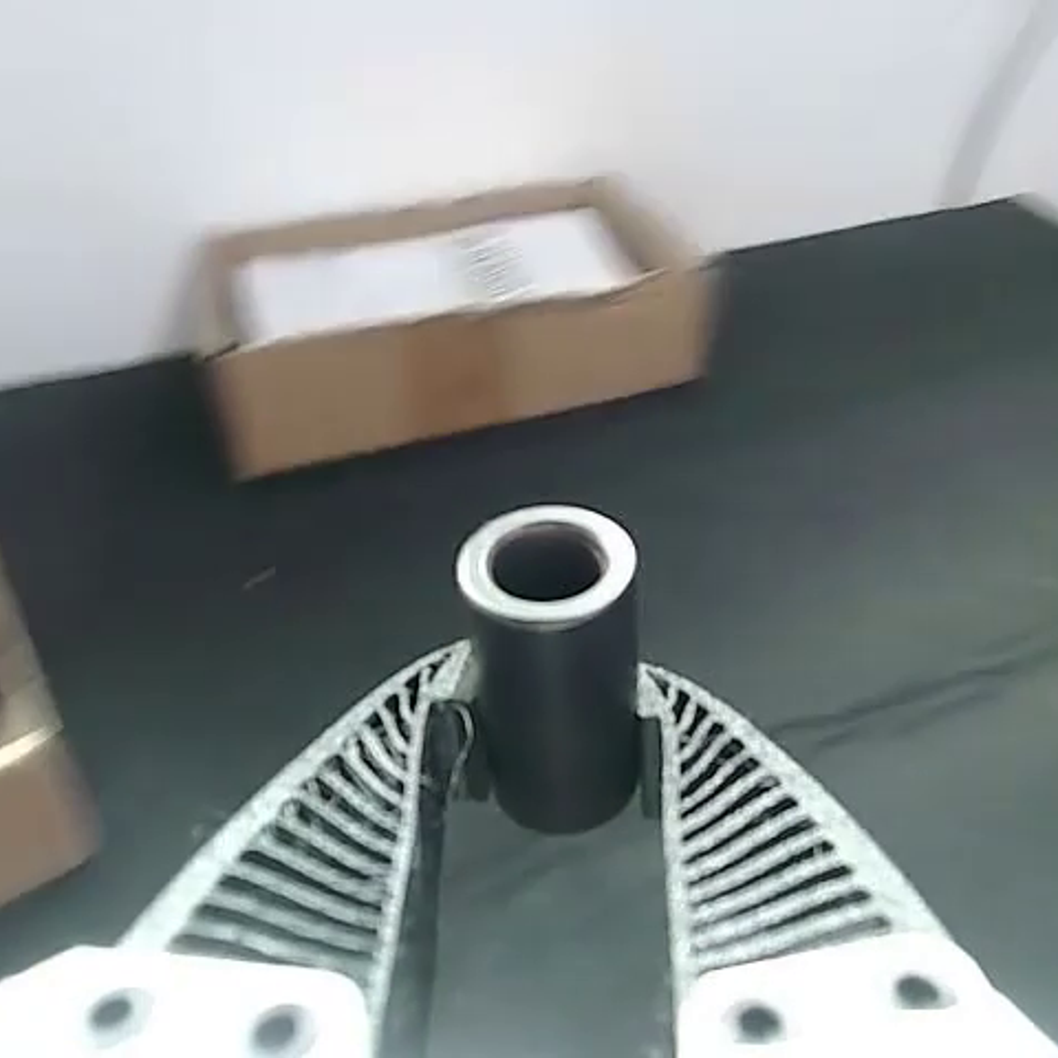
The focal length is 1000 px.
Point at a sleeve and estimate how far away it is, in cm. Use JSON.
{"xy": [549, 642], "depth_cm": 10.5}
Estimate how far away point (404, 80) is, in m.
0.41
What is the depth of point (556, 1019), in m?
0.21
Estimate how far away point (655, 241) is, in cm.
40.6
